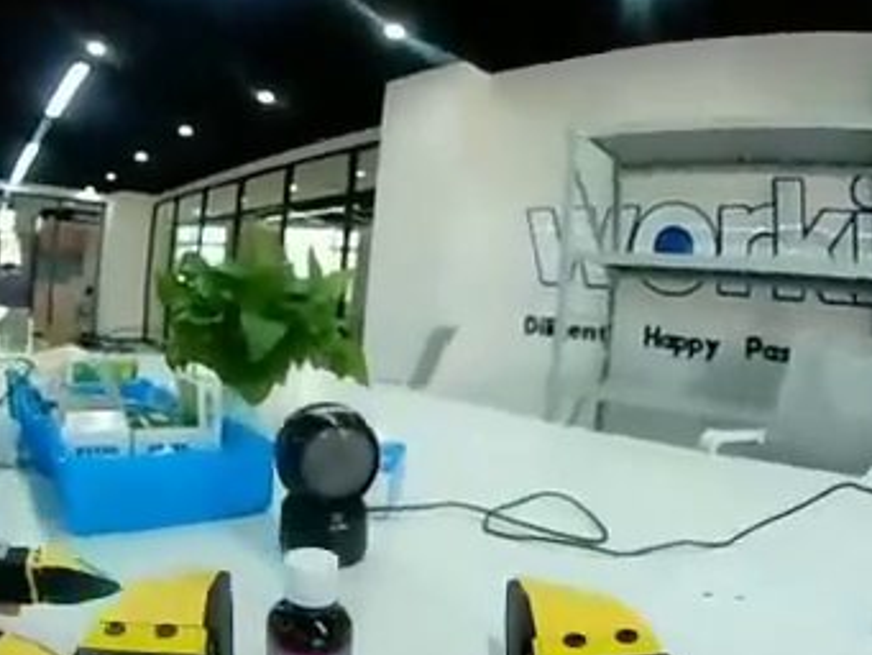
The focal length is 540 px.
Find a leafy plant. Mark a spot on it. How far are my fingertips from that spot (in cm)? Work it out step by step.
Where the fingertips would meet: pixel (432, 543), depth ≈ 12.8 cm
Leafy plant: pixel (249, 318), depth ≈ 76.5 cm
Ahead = object depth - fingertip depth = 76.5 - 12.8 = 63.7 cm
Right of the fingertips ≈ -21.0 cm
Down from the fingertips ≈ -6.1 cm
Distance = √(ahead² + right² + down²) = √(63.7² + (-21.0)² + (-6.1)²) = 67.3 cm
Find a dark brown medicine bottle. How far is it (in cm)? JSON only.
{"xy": [310, 630], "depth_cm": 23.7}
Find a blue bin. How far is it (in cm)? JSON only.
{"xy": [113, 495], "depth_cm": 42.6}
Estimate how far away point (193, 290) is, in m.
0.791
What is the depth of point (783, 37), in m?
1.889
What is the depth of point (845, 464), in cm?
113.7
